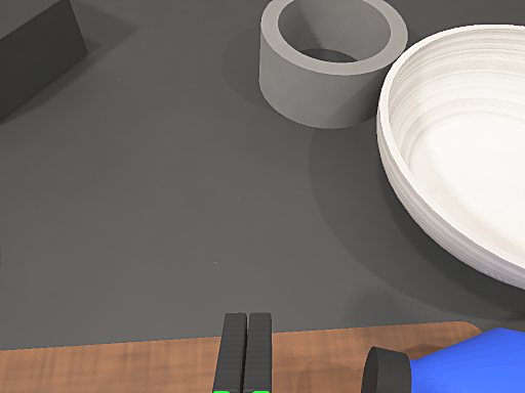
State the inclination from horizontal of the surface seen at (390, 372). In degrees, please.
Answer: 10
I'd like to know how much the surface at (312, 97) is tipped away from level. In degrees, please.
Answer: 90
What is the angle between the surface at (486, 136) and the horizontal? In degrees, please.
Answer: 0
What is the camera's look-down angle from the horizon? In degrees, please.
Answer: 56
